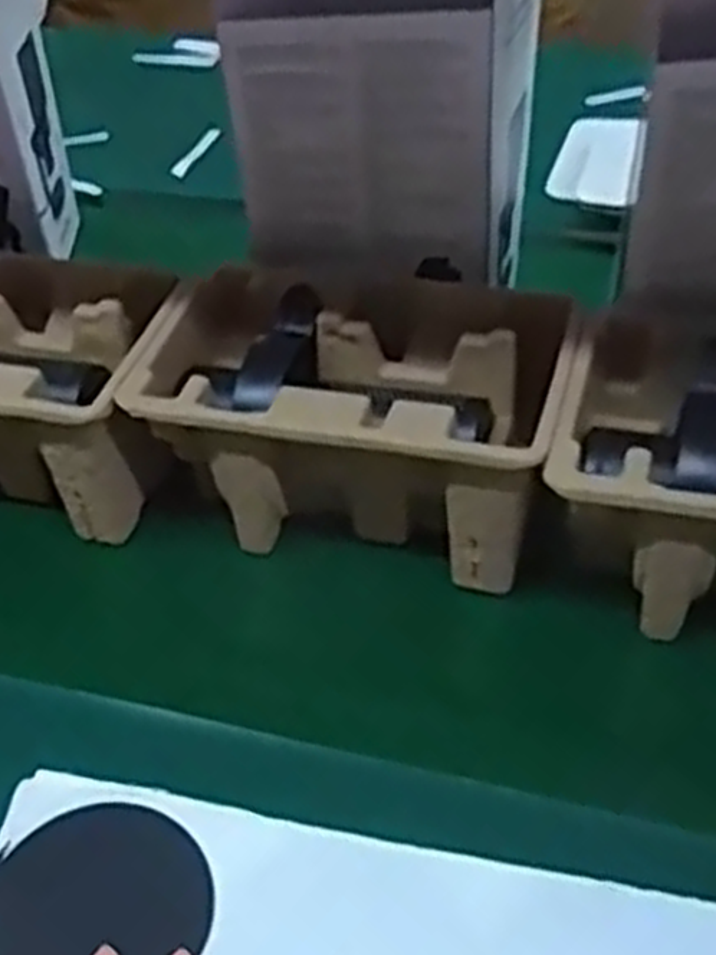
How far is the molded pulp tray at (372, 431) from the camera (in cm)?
63.2
